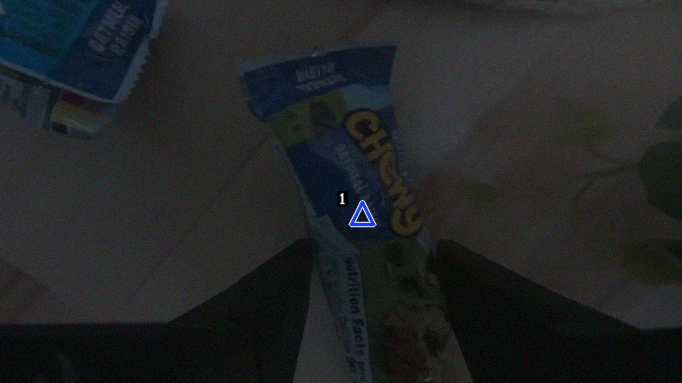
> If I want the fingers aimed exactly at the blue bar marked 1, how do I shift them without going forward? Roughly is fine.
Left: 0.01 metres and up: 0.02 metres.
